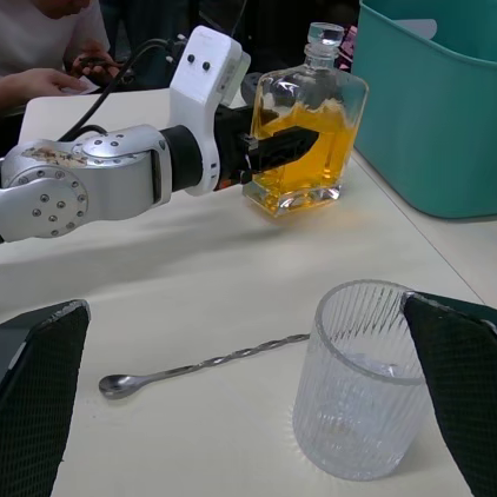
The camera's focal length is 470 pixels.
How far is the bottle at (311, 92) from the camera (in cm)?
38.2
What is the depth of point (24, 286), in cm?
37.1
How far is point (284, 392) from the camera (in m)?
0.301
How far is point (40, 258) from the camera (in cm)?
39.6
